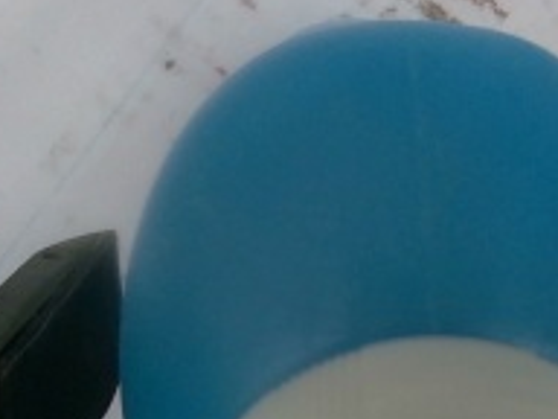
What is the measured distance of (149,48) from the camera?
208 mm

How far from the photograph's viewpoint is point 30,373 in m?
0.072

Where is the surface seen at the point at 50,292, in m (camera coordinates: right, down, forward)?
(-0.029, 0.011, 0.082)

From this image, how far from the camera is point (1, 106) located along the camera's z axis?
8.51 inches

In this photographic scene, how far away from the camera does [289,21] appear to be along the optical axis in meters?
0.203

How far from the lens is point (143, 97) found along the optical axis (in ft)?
0.696

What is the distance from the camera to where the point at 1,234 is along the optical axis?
228mm

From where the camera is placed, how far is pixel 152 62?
0.686 ft

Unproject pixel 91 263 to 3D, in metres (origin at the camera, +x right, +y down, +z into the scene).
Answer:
(-0.027, 0.008, 0.092)

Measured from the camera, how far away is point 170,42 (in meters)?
0.207

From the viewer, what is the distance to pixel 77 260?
91 millimetres
